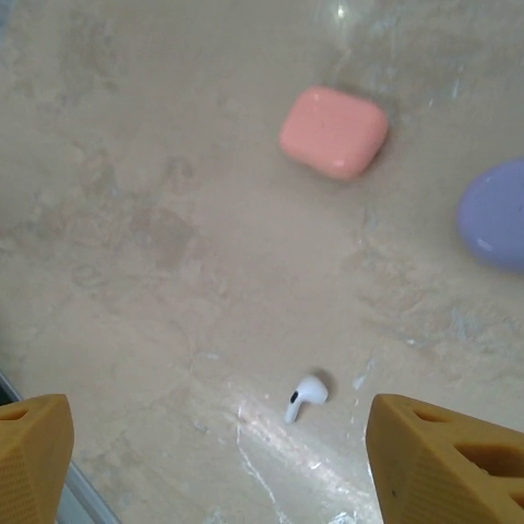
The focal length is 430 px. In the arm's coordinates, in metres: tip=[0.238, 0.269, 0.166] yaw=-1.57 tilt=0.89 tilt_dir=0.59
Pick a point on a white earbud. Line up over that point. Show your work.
White earbud: pixel (312, 392)
Spot straight below the gripper: (393, 384)
Error right in the image ≈ -0.040 m
Error up in the image ≈ -0.005 m
Image right, in the arm's axes = (cos(yaw), sin(yaw)) = (cos(-1.57), sin(-1.57)) = (0.001, -1.000)
Image up, in the arm's axes = (-sin(yaw), cos(yaw)) = (1.000, 0.001)
Move = error right · image right + error up · image up = -0.040 · (0.001, -1.000) + (-0.005) · (1.000, 0.001) = (-0.005, 0.040) m
New position = tip + move = (0.238, 0.269) + (-0.005, 0.040) = (0.233, 0.309) m
Length of the move = √((-0.005)² + 0.040²) = 0.040 m
Lined up already (within 0.02 m)? 0.040 ≥ 0.02, so no
